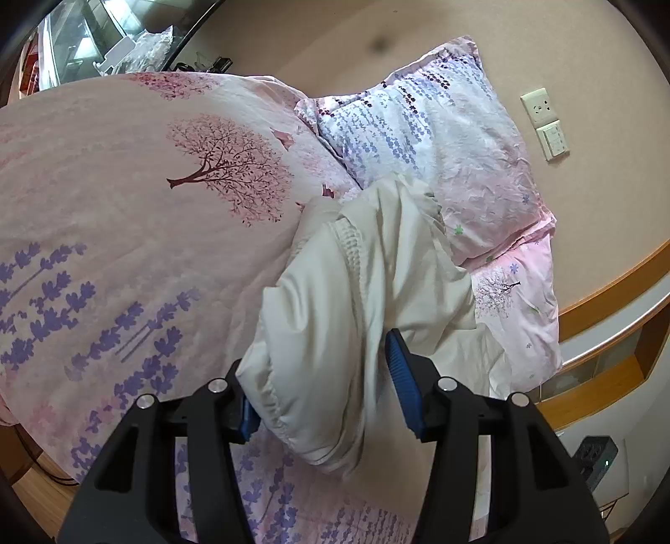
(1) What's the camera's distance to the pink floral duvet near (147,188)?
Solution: 0.119m.
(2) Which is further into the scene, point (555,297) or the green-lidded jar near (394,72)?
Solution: No green-lidded jar visible.
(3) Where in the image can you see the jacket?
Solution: (335,293)
